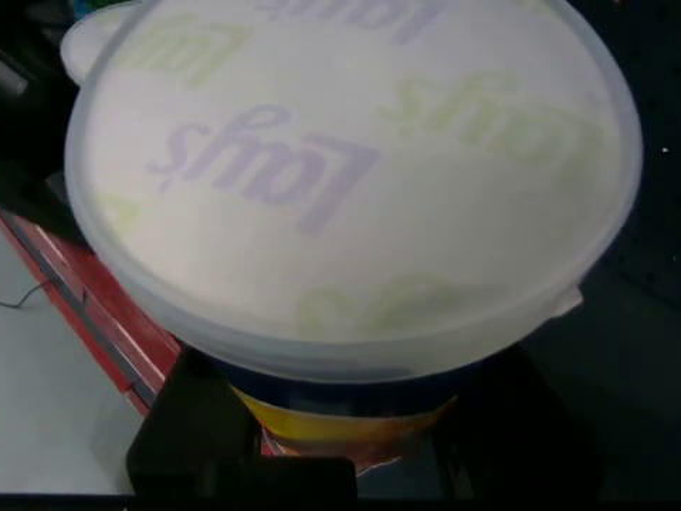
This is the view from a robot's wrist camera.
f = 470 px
**How much larger is the depth of the spot at (21,278) than that of the spot at (74,425)? No need to be exact. Answer in a sentence.**
In this image, the spot at (21,278) is behind the spot at (74,425) by roughly 8 inches.

**The spot at (673,371) — depth? No need to be exact. Answer in a sentence.**
In this image, the depth of the spot at (673,371) is roughly 13 inches.

**Which is farther from the spot the photo was taken from, the spot at (659,105) or the spot at (12,312)? Answer in a sentence.**
Depth comparison of the spot at (659,105) and the spot at (12,312): the farther is the spot at (12,312).

**Is the spot at (650,230) less than 6 inches away from where the picture was taken? Yes or no?**
no

**how far away is the spot at (74,425) from the spot at (592,337)
No need to be exact. Answer in a sentence.**
The distance of the spot at (592,337) from the spot at (74,425) is about 47 inches.

**Quick check: how far is the spot at (650,230) from the spot at (659,105)? No need to be exact. Answer in a sentence.**
The direct distance between the spot at (650,230) and the spot at (659,105) works out to 4 inches.

